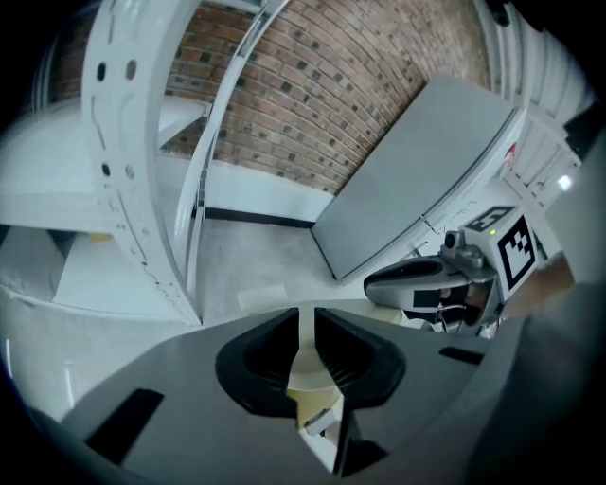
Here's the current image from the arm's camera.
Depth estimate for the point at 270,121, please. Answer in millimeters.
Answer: 550 millimeters
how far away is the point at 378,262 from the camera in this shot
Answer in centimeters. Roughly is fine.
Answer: 76 centimeters
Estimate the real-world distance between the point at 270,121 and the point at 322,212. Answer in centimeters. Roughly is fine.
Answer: 75 centimeters
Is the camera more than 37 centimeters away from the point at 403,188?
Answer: Yes
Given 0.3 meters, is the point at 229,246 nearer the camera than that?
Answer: No
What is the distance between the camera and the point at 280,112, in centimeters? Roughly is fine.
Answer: 53 centimeters
